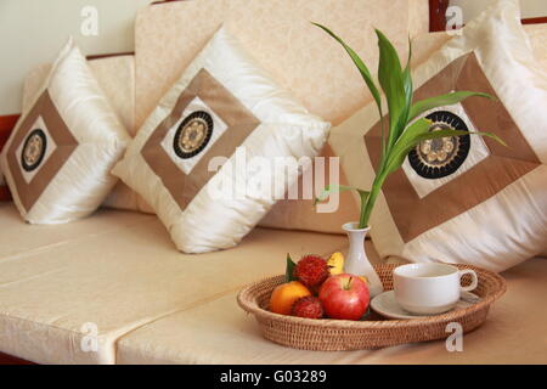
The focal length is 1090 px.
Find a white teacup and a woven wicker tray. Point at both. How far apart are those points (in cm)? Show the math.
White teacup: at (429, 287), depth ≈ 141.0 cm
Woven wicker tray: at (368, 326), depth ≈ 137.1 cm
Gap across the image ≈ 9.4 cm
Depth gap = 141.0 - 137.1 = 3.9 cm
Distance = sqrt(gap across the image^2 + depth gap^2) = sqrt(9.4^2 + 3.9^2) = 10.2 cm
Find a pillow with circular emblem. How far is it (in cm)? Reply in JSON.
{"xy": [220, 147], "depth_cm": 200.3}
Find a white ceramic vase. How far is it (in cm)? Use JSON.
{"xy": [360, 258], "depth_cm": 152.8}
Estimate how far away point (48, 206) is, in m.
2.336
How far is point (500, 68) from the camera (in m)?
1.668
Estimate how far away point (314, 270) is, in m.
1.456
